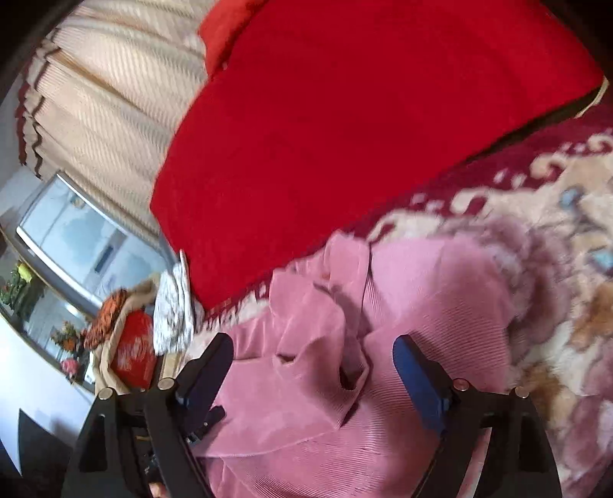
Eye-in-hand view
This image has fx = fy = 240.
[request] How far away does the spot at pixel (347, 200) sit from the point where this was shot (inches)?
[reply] 14.5 in.
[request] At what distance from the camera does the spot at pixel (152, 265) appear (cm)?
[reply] 114.4 cm.
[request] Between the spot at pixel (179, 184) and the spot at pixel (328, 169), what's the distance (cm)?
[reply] 52.6 cm.
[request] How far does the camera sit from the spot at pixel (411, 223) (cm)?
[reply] 22.2 cm.
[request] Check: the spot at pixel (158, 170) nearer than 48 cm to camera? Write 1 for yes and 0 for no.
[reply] 0
